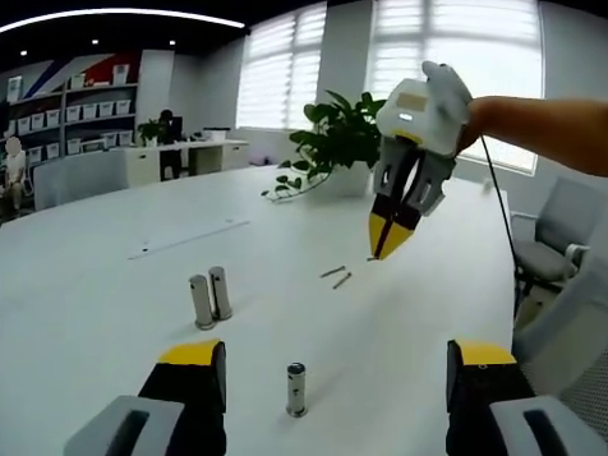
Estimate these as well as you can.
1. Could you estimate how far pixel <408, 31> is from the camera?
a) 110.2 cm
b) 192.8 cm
b
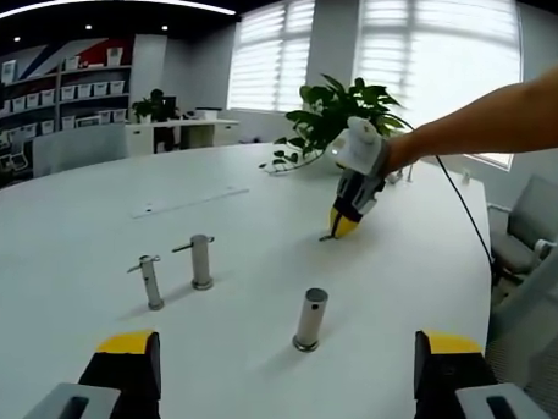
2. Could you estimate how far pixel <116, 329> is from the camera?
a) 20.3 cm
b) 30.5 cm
a
